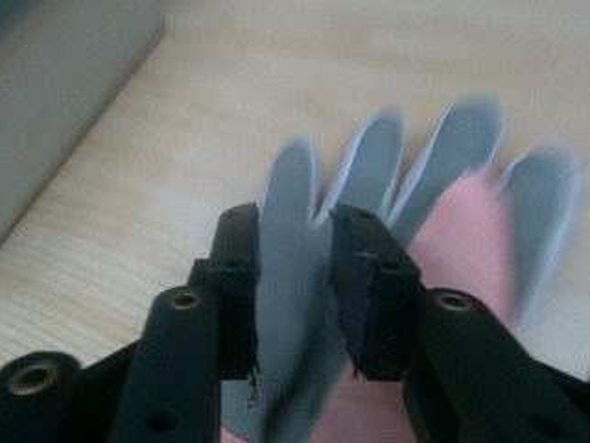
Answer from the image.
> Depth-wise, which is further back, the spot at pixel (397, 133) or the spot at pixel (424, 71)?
the spot at pixel (424, 71)
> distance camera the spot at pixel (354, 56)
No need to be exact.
roughly 24 cm
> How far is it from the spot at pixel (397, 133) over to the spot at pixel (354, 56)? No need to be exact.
roughly 8 cm
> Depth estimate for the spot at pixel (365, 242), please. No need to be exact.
roughly 9 cm
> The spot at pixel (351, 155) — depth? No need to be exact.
roughly 18 cm
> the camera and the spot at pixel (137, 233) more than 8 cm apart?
yes
